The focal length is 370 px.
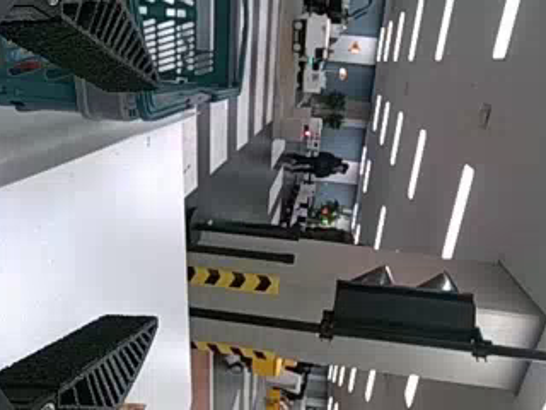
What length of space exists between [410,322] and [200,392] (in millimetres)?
2952

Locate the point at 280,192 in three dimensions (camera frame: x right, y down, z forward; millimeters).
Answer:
(202, -305, 8804)

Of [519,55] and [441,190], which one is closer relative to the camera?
[519,55]

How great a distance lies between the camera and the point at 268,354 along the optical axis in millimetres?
2913

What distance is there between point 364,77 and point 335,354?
11197 mm

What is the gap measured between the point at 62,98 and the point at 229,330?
2861 mm

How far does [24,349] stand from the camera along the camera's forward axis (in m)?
0.408

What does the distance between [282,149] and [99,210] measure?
810.8 centimetres

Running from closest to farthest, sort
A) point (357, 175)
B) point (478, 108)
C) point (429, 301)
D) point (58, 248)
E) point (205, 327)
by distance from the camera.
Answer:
point (58, 248) → point (429, 301) → point (205, 327) → point (478, 108) → point (357, 175)

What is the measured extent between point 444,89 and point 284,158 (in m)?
4.300

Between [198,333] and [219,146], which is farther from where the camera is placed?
[219,146]

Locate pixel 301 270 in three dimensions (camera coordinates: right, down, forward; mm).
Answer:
(229, 520, 2929)

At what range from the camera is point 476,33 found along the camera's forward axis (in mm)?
4375

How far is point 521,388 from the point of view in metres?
2.625

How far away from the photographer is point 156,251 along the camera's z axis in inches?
27.43

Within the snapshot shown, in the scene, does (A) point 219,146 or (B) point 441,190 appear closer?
(A) point 219,146

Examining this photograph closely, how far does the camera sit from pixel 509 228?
309.1 cm

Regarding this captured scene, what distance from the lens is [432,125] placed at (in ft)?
19.181

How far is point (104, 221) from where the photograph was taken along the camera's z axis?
0.524m

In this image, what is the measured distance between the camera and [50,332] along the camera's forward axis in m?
0.443

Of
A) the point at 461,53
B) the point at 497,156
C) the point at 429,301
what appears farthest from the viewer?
the point at 461,53

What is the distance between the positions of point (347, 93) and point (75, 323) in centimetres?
1295.2

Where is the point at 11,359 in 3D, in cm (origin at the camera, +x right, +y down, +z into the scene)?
(-26.3, 15.6, 39.2)
